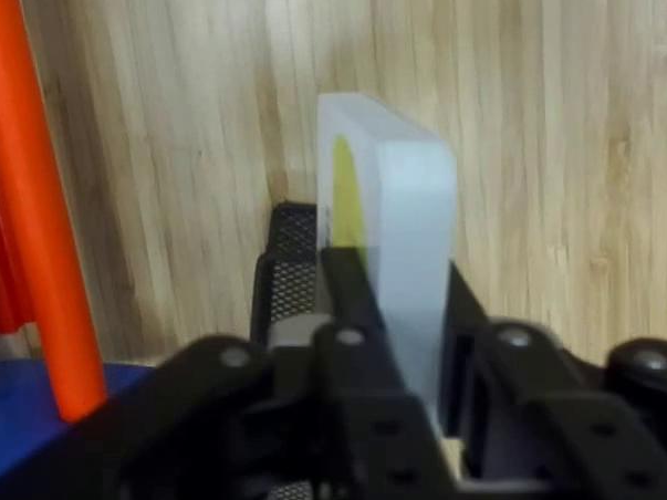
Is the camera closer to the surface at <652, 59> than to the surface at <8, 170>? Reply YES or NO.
NO
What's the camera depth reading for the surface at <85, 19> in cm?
approximately 31 cm
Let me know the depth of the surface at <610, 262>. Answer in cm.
approximately 34 cm
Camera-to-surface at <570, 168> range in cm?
approximately 33 cm
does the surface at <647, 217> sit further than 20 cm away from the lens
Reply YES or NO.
YES
